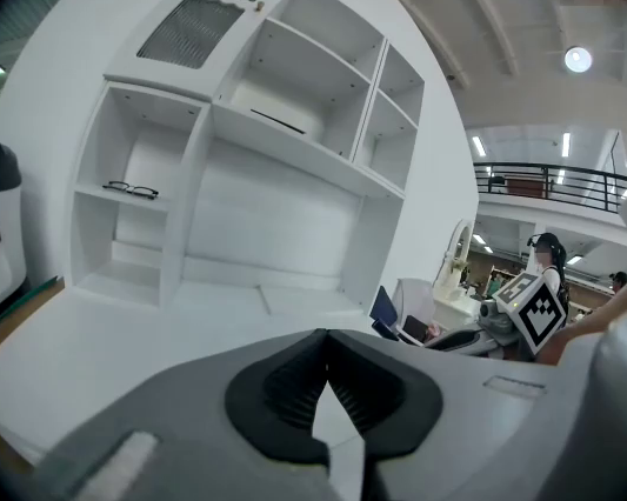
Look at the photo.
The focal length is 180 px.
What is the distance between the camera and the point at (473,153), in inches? 127.7
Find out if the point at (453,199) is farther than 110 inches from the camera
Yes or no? no
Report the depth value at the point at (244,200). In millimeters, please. 611
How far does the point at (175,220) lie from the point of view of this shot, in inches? 13.9
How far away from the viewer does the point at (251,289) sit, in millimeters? 661
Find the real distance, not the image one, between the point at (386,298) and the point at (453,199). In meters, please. 1.176
